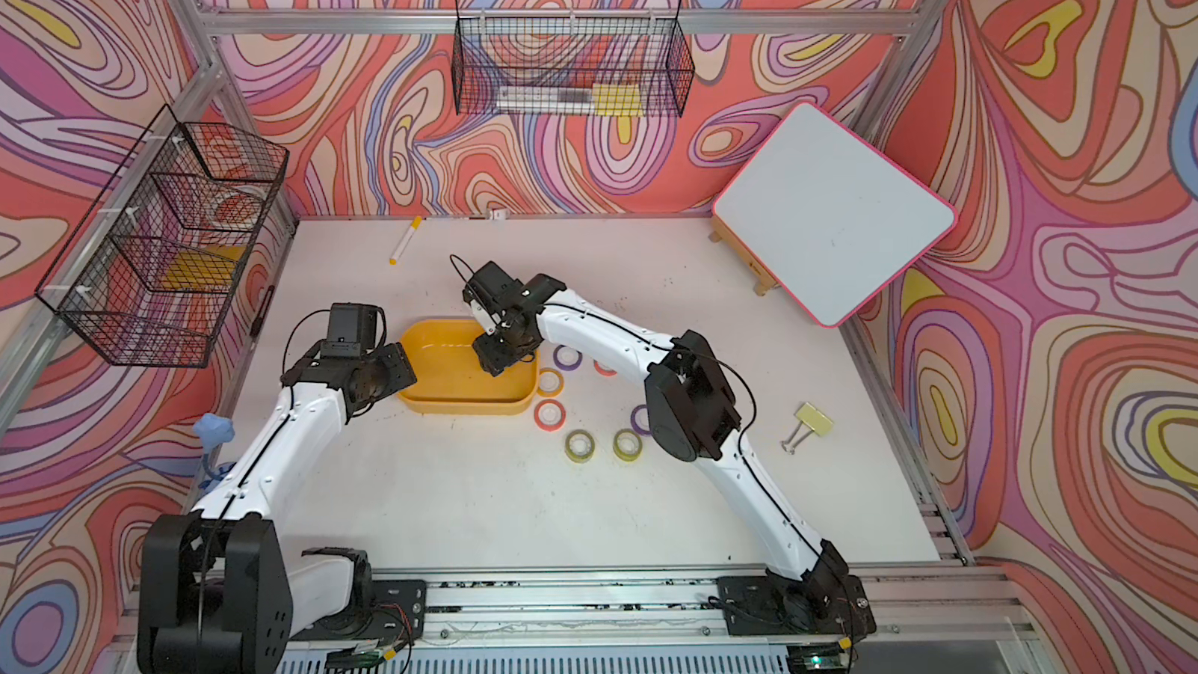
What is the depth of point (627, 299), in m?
1.096
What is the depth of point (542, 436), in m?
0.911
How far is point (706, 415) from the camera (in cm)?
61.9
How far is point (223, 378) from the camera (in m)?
1.012
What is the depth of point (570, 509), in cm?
83.5
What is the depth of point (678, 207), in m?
1.254
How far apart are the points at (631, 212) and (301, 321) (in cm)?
76.8
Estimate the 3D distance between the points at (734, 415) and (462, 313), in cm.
57.2
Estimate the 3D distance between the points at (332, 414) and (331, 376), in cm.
4.4
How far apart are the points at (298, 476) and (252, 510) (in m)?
0.070
